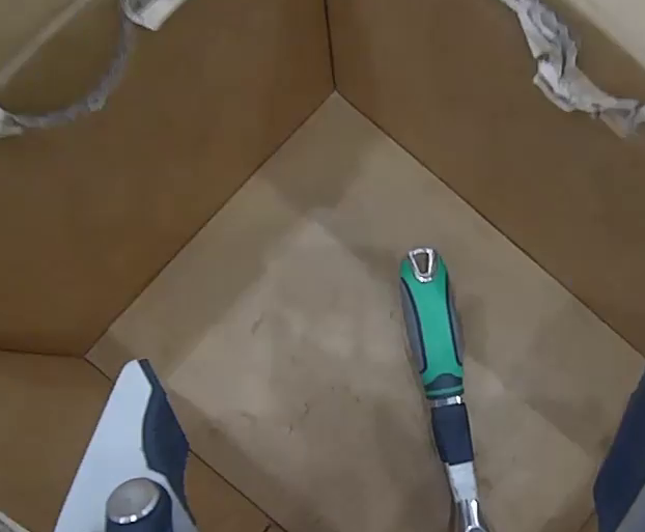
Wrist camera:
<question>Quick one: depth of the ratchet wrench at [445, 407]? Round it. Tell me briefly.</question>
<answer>0.26 m from the camera.</answer>
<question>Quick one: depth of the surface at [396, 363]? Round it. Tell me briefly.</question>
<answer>0.29 m from the camera.</answer>
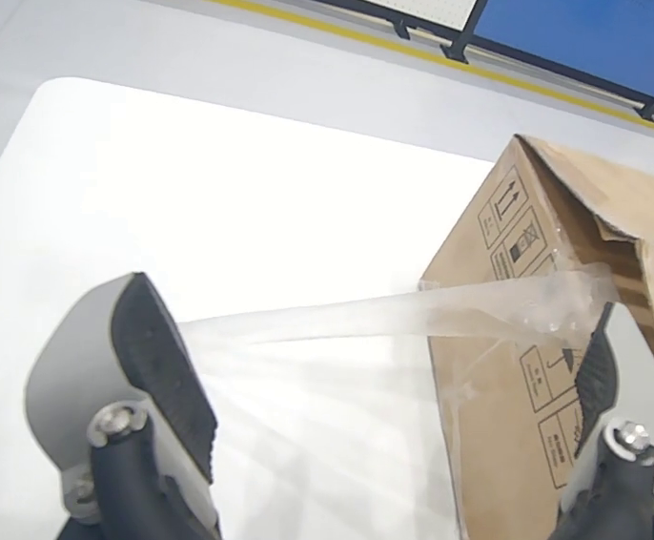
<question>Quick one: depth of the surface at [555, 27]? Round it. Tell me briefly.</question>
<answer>2.26 m from the camera.</answer>
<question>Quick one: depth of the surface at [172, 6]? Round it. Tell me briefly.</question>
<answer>1.89 m from the camera.</answer>
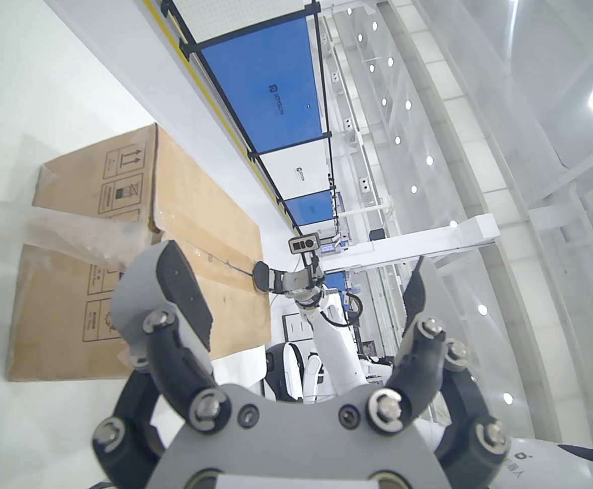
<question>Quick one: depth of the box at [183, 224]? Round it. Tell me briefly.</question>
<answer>0.25 m from the camera.</answer>
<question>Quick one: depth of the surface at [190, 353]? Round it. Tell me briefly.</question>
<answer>0.08 m from the camera.</answer>
